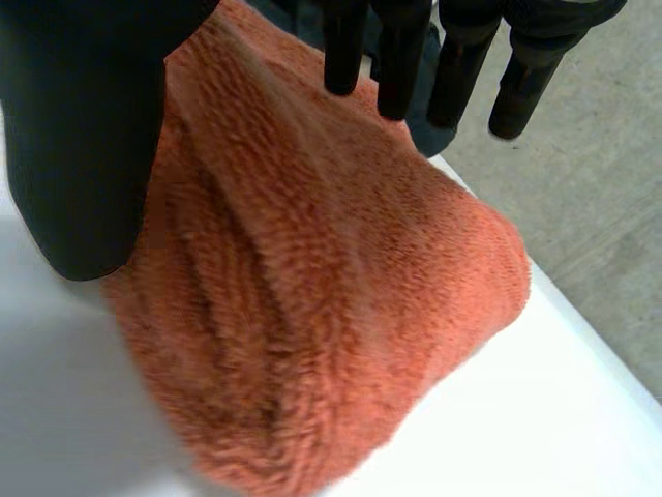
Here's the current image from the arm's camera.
depth at point [623, 395]: 39.8 cm
point [482, 474] distance from lens: 15.3 cm
point [589, 52] or point [597, 407] in front: Point [597, 407]
